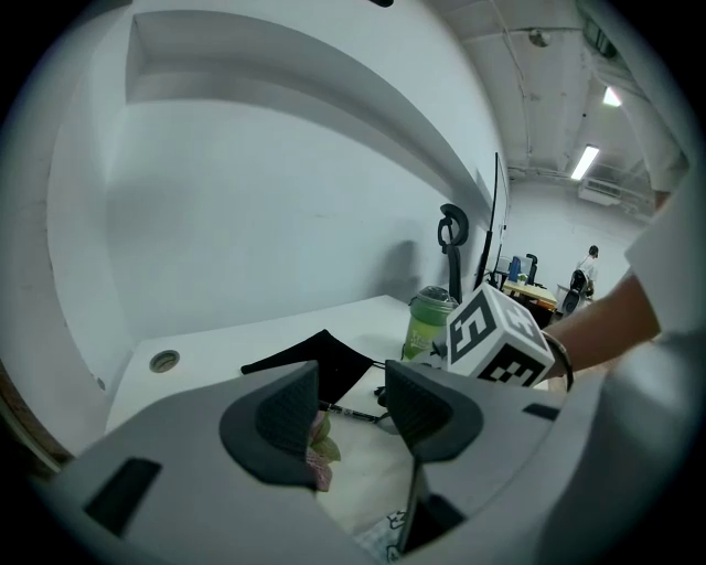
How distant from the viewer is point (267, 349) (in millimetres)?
308

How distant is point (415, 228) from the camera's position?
81.5 centimetres

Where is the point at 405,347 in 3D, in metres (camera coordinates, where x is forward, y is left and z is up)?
(0.337, -0.117, -0.144)

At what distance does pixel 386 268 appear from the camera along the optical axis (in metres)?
0.752

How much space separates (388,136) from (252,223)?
623mm

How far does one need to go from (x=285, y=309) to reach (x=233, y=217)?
0.297 metres

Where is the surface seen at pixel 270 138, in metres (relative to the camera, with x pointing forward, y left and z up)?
(0.327, 0.208, 0.368)

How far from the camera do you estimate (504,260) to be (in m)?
1.930

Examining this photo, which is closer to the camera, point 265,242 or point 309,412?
point 309,412

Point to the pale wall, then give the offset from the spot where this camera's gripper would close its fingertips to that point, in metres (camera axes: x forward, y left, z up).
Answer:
(255, 220), offset (0.267, 0.252, 0.208)

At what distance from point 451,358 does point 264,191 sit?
1.611ft

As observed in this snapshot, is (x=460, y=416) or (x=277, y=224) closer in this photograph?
(x=460, y=416)

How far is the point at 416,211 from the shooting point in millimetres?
783

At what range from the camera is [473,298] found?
13.3cm

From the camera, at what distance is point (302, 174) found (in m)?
0.414

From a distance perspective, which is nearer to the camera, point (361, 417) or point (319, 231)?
point (361, 417)

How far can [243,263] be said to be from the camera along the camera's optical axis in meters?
0.385

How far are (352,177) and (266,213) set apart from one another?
31.1 centimetres
